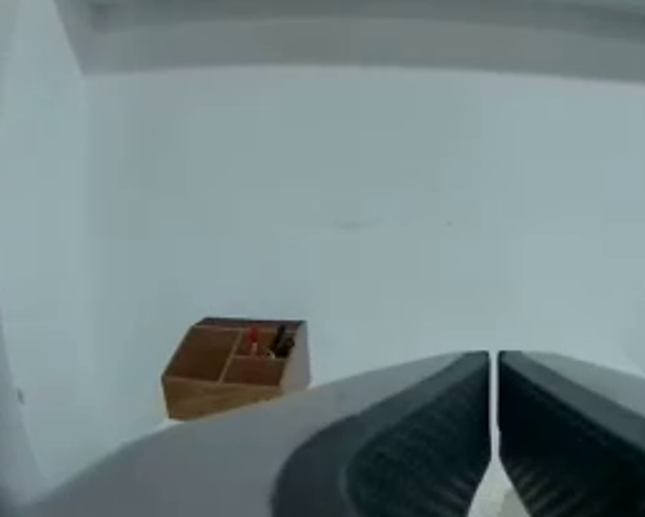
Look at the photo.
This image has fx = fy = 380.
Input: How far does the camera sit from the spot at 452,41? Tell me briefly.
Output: Somewhere near 588 mm.
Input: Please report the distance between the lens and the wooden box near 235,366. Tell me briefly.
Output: 640 mm, roughly.
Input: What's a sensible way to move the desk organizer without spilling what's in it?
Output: Keep it upright and move slowly.
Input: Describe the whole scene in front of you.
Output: A brown, wood-coloured organizer with several compartments sits against a plain, pale background, holding a few slim items, one with a red top and others dark. The dark, ridged fingers of your gripper are in the foreground at the lower right, next to a smooth grey curved surface. The rest of the view is mostly empty.
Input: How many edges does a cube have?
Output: Twelve
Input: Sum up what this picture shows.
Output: A gripper's dark fingers in the foreground, with a brown compartmented organizer holding a few slim items against a pale, mostly bare background.
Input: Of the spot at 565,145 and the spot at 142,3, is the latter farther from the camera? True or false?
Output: True.
